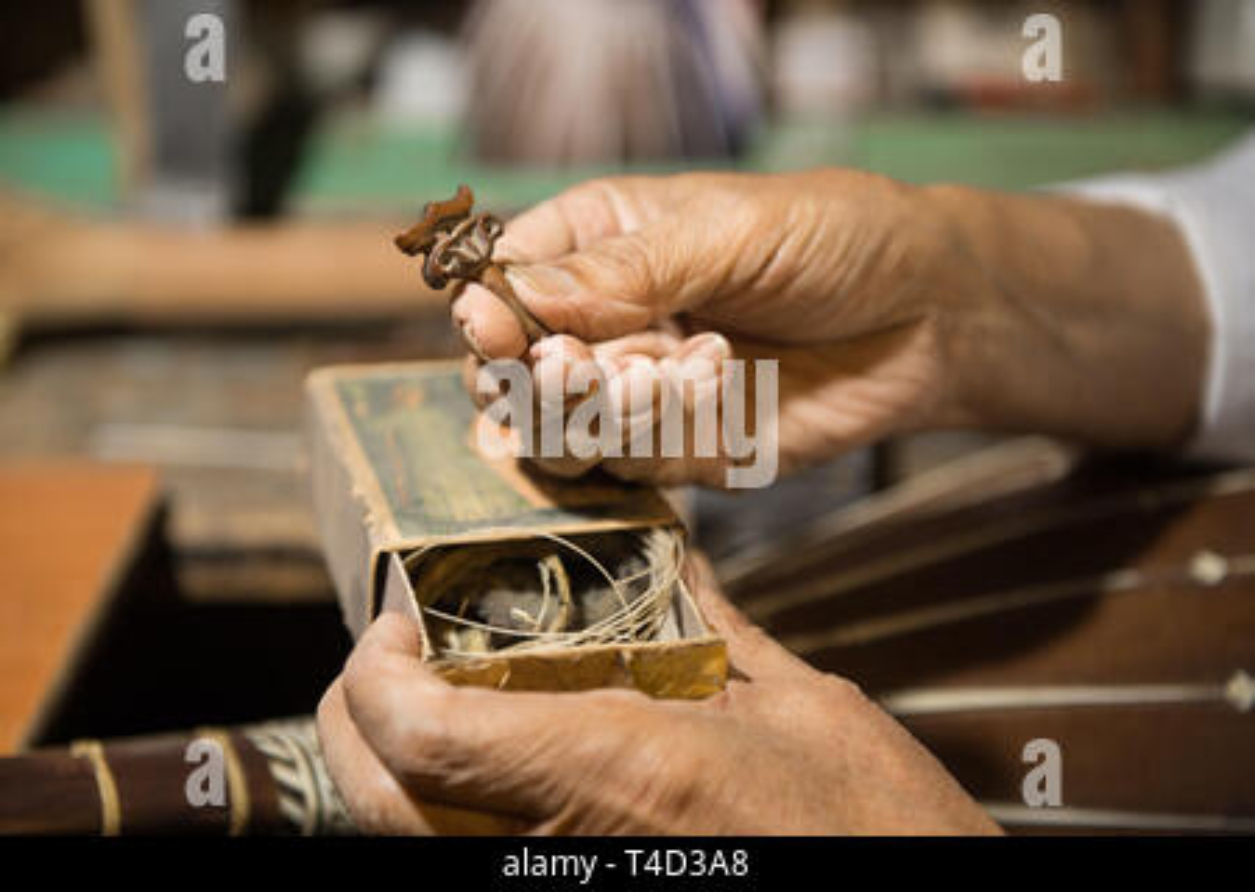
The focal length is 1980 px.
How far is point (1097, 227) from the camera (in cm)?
60.9
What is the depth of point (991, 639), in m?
0.576
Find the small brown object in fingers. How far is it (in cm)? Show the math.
Position in the image: (464, 255)
Edges: (425, 207), (536, 338)
Apparent span = sqrt((536 - 425)^2 + (338 - 207)^2) = 172 px
True span: about 3.9 cm
Depth = focal length * true span / apparent span = 1980 * 3.9 / 172 = 44.9 cm
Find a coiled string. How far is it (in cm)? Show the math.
Position in the image: (550, 592)
Edges: (419, 606), (681, 583)
Apparent span = sqrt((681 - 419)^2 + (606 - 583)^2) = 263 px
True span: about 6.2 cm
Depth = focal length * true span / apparent span = 1980 * 6.2 / 263 = 46.7 cm
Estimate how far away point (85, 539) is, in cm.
63.7
